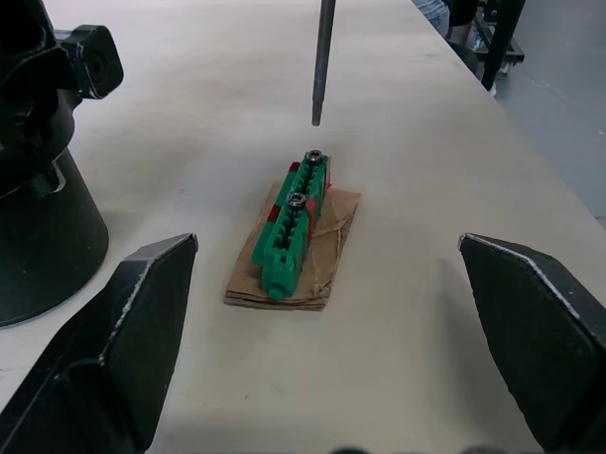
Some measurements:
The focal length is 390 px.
[request] How far into the scene is the green block at pixel column 292, row 227, counting from the camera, in m?
[reply] 0.107 metres
[request] How far into the scene is the surface at column 389, row 311, counting from the camera, in m?
[reply] 0.105 metres
[request] How far into the scene is the surface at column 340, row 165, counting from the camera, in m?
[reply] 0.151 metres
[request] How far into the scene is the surface at column 412, row 161, counting from the camera, in m?
[reply] 0.152 metres
[request] How far into the scene is the surface at column 164, row 374, counting from the camera, in m?
[reply] 0.078 metres
[request] How far into the scene is the surface at column 423, row 60, counting from the camera, in m?
[reply] 0.225 metres
[request] Which of these is closer to the viewer: the surface at column 265, row 190 or the surface at column 318, row 388?
[reply] The surface at column 318, row 388
